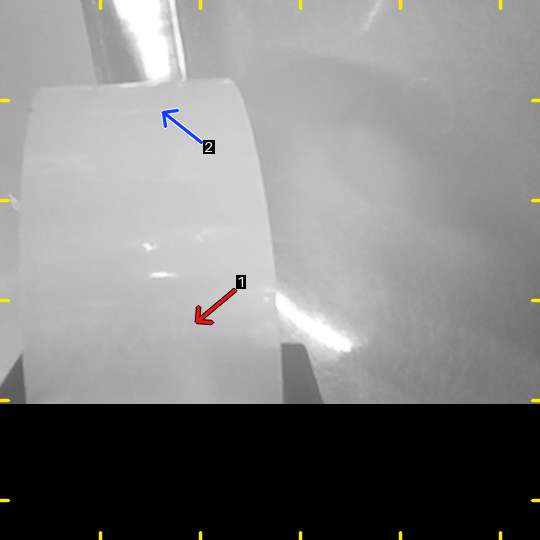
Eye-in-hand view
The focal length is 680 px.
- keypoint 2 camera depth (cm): 14.4
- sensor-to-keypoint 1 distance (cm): 13.1
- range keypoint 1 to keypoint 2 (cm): 4.5
